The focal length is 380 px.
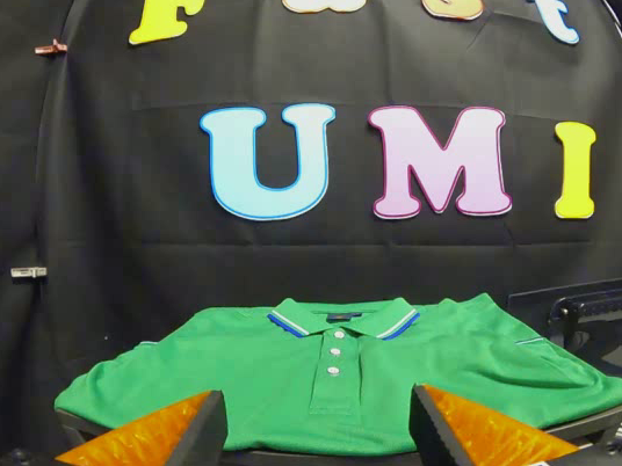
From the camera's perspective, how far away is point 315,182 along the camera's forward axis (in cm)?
87.6

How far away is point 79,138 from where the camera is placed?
86.0cm

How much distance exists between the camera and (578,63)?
858 millimetres

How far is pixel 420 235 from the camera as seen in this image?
890mm

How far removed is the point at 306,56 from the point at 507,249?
75.9cm

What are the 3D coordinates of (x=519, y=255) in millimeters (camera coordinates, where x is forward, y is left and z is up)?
(883, -539, -66)

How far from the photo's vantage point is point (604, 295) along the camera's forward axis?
44.4cm

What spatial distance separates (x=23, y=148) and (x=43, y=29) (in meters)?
0.430

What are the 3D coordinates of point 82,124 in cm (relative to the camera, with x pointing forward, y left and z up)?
(85.7, 61.5, 33.6)

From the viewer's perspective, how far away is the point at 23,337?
2.520 feet

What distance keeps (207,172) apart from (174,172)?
3.27 inches

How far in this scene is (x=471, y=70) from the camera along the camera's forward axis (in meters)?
0.865

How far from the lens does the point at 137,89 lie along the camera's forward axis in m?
0.854

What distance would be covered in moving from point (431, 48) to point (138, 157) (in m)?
0.822
